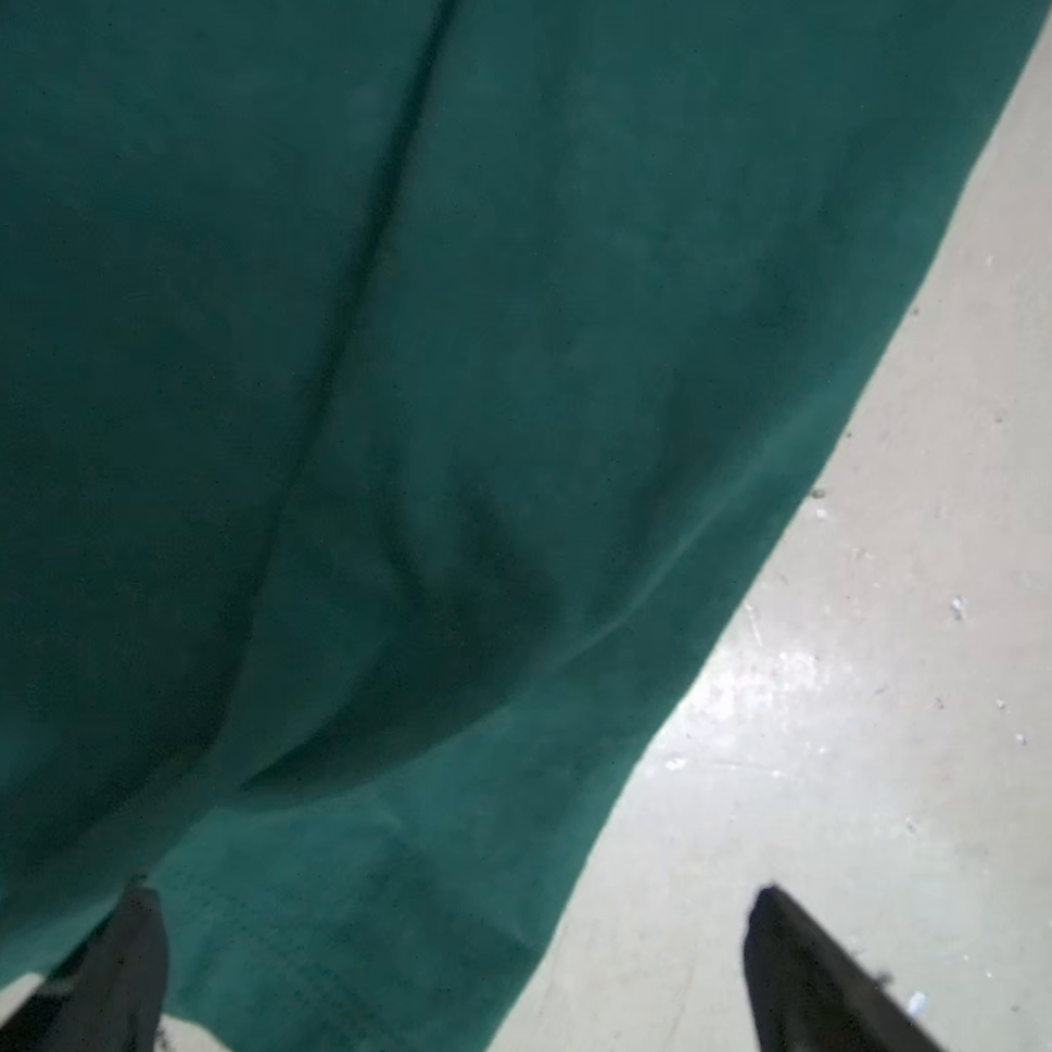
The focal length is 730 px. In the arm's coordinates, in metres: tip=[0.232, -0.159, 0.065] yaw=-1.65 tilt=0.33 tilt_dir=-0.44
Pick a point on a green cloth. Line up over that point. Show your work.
Green cloth: pixel (173, 325)
Going straight down, the gripper lands at: (420, 761)
Error right in the image ≈ -0.042 m
Error up in the image ≈ 0.074 m
Image right, in the arm's axes = (cos(yaw), sin(yaw)) = (cos(-1.65), sin(-1.65)) = (-0.079, -0.997)
Image up, in the arm's axes = (-sin(yaw), cos(yaw)) = (0.997, -0.079)
Move = error right · image right + error up · image up = -0.042 · (-0.079, -0.997) + 0.074 · (0.997, -0.079) = (0.077, 0.036) m
Target = tip + move = (0.232, -0.159) + (0.077, 0.036) = (0.309, -0.123) m
Distance to move = √(0.077² + 0.036²) = 0.085 m
Lined up to begin with (within 0.02 m)? 0.085 ≥ 0.02, so no
